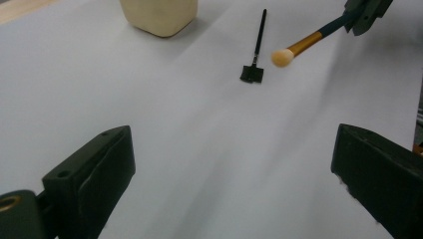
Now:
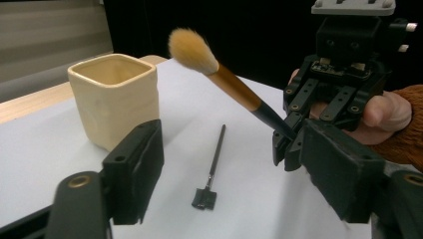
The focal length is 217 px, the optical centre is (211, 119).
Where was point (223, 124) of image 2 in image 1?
[265, 9]
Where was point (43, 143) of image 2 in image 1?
[84, 29]
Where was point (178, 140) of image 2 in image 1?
[217, 24]
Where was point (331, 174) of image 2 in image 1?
on the gripper
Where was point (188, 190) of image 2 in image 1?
[234, 67]
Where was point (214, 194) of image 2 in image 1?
[262, 70]
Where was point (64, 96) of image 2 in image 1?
out of view
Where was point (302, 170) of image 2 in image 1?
[353, 51]
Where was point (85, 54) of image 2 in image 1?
out of view
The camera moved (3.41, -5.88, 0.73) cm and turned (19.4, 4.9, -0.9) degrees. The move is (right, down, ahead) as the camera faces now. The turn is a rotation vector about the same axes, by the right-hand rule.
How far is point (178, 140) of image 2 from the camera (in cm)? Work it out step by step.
Same point in image 1: (217, 24)
Lens distortion: small
Corrected for the turn = (217, 24) rotated by (-19.4, -4.9, 0.9) degrees = (199, 103)
Disparity in y = 103 - 140 = -37 px
Pixels from centre = 103 - 119 = -16 px
Depth = (focal length * move down - pixels from centre * move ahead) / disparity = (217 * (-5.88) - (-16) * 0.73) / (-37) = (-1275.96 - (-11.68)) / (-37) = -1264.28 / (-37) = 34.2 cm
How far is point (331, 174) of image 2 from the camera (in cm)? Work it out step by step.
Same point in image 1: it moves with the camera, so can't triangulate
Estimated depth ~ 7.5 cm
